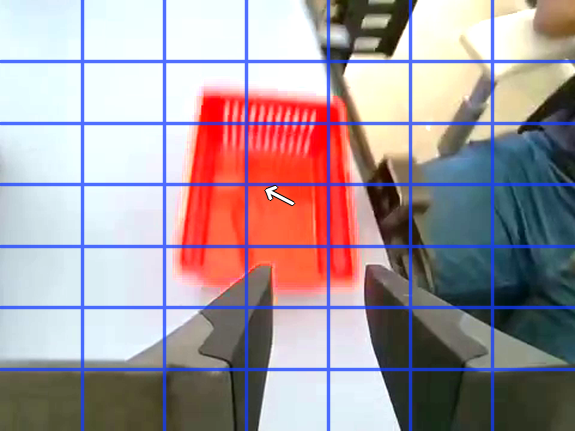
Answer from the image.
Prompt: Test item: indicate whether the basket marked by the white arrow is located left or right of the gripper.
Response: left

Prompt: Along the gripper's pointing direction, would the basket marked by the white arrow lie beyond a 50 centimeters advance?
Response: Nope

